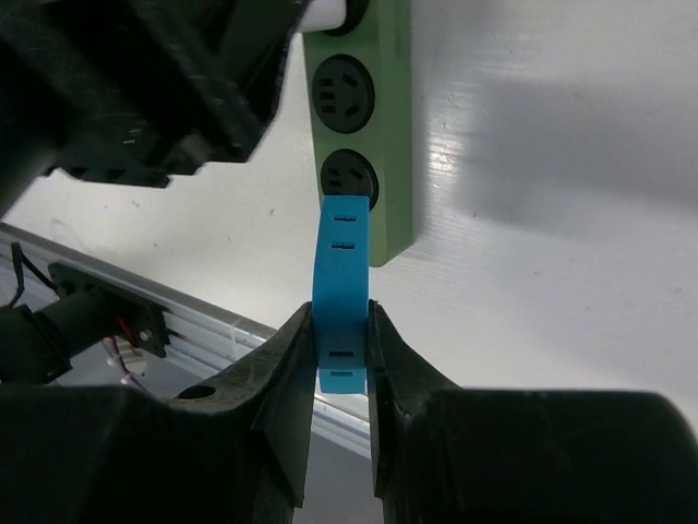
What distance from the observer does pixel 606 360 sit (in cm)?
23.2

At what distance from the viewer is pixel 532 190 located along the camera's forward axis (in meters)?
0.21

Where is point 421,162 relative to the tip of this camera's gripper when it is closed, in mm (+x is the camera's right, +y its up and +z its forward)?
(40, 72, 88)

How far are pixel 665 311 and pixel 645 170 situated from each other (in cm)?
7.1

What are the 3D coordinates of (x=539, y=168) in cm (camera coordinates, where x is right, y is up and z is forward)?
(8.8, 4.4, 20.8)

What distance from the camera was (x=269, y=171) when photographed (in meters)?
0.29

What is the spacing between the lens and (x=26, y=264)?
49.9 cm

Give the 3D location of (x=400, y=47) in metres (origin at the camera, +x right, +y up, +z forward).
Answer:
(0.021, 0.103, 0.206)

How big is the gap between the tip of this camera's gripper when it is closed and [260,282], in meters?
0.21

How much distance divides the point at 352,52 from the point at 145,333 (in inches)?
15.23

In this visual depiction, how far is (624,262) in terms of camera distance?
207mm

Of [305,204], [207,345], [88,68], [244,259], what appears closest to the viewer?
[88,68]

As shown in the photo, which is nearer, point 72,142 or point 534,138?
point 72,142

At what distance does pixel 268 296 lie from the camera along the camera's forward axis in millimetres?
353

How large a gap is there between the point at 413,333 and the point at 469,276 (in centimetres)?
6.3

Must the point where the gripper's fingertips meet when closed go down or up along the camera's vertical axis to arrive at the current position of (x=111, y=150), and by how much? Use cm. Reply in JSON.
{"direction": "up", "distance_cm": 4.6}

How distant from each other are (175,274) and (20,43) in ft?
1.15

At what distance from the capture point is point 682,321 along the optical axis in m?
0.20

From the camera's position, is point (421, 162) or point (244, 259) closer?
point (421, 162)

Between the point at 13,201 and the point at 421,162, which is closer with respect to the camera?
the point at 13,201

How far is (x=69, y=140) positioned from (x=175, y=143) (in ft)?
0.09

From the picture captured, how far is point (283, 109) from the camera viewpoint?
0.27m

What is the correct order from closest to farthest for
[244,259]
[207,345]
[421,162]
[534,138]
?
[534,138], [421,162], [244,259], [207,345]

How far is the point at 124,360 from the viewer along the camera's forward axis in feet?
1.76

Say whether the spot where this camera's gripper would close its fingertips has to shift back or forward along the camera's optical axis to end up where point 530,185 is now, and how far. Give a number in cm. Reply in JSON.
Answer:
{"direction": "forward", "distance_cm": 6.4}

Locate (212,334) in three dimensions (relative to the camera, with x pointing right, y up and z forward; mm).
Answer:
(-143, -73, 419)

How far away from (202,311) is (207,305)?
1.1 centimetres
